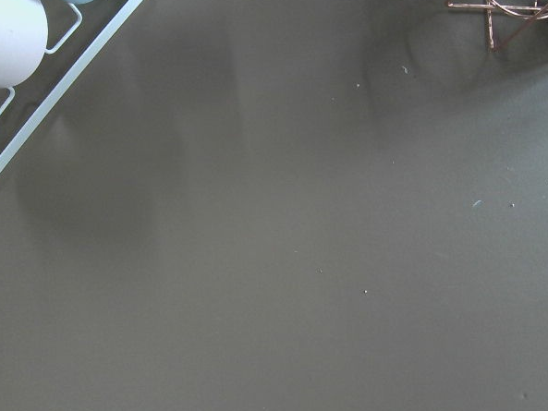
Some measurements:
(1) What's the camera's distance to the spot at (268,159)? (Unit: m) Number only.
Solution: 0.379
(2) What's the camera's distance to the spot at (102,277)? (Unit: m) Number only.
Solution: 0.361
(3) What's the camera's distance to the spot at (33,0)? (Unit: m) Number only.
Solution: 0.283
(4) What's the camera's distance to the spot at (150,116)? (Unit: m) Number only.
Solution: 0.379
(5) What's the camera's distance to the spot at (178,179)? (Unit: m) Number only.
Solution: 0.373
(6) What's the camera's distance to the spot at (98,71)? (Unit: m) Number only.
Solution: 0.381
